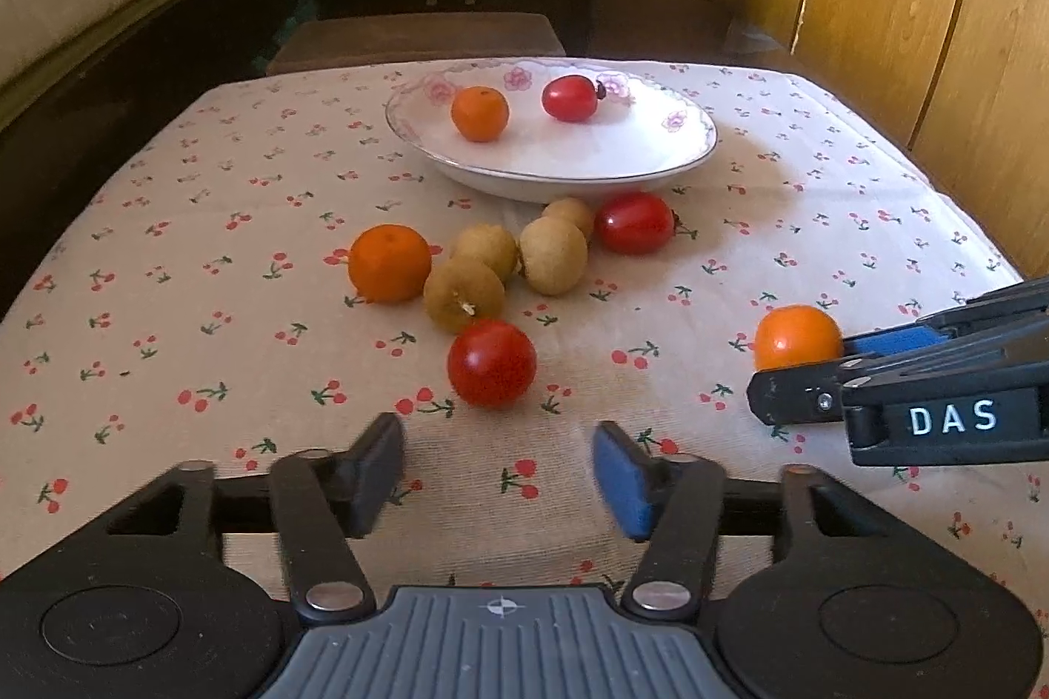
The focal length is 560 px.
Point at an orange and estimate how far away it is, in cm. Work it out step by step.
Position in the image: (390, 260)
Endpoints: (389, 224), (389, 303)
Size in pixels = 303 − 224 = 79 px
Physical size ≈ 3.1 cm
Depth = focal length × physical size ÷ size in pixels = 560 × 3.1 ÷ 79 = 22.0 cm
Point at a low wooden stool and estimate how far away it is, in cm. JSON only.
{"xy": [340, 42], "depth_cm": 48.8}
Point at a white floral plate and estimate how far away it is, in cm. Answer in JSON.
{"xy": [644, 136], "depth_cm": 32.6}
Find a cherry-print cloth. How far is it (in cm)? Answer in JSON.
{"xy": [196, 320], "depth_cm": 20.3}
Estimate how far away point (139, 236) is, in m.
0.242
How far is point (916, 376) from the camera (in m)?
0.090
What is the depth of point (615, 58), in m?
1.164
